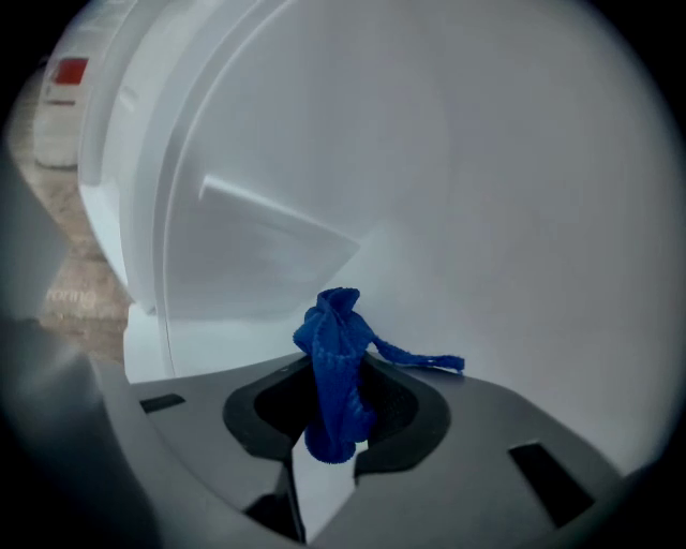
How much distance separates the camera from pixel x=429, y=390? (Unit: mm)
Approx. 55mm
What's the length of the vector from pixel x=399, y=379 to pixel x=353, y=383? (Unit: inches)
Approx. 1in
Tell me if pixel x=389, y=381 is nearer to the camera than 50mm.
No
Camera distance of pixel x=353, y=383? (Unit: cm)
Approx. 8cm
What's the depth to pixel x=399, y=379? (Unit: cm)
Approx. 7cm
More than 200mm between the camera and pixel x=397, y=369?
No
